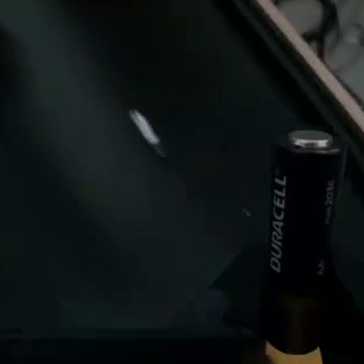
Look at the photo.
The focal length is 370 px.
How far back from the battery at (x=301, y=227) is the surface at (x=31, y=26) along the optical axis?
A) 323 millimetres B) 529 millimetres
A) 323 millimetres
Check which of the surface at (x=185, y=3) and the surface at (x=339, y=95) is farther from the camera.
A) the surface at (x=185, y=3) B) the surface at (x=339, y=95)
A) the surface at (x=185, y=3)
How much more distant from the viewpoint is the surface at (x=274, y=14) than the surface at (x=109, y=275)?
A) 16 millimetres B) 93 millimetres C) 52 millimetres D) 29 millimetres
C) 52 millimetres
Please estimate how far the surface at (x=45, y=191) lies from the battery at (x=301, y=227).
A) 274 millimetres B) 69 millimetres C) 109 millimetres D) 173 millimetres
A) 274 millimetres
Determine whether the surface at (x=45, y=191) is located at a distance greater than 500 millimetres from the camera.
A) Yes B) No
B) No
